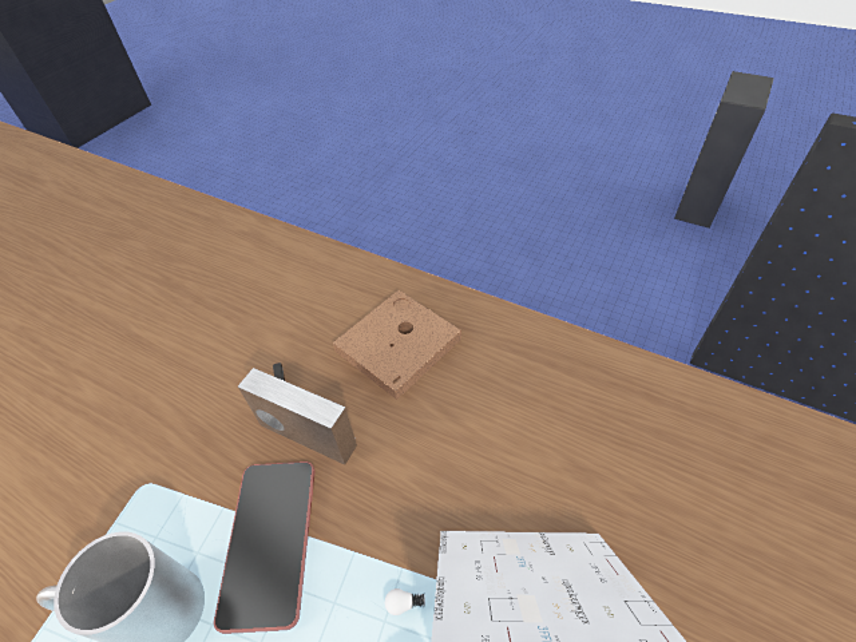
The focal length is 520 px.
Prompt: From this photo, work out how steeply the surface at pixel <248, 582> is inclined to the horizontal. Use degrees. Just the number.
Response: 0

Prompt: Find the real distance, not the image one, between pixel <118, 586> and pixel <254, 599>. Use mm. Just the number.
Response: 118

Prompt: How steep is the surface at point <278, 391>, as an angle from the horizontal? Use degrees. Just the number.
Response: 0

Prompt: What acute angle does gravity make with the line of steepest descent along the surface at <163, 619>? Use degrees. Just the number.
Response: 0

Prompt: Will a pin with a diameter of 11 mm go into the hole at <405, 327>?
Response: yes

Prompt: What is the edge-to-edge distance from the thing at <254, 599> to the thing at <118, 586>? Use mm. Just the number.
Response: 14

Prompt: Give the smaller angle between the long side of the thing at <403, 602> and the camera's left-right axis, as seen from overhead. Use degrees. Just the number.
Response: 3

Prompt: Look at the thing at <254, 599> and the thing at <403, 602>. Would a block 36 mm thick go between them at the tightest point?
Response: yes

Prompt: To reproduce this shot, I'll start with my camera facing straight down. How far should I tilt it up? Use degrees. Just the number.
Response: 40

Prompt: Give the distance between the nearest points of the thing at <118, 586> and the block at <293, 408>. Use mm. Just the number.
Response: 154

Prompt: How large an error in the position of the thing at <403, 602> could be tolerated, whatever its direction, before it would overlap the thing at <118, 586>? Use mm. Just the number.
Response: 167

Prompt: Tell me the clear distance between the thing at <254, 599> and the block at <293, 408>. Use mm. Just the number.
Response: 16

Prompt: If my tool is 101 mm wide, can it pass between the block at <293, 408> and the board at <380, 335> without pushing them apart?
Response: no

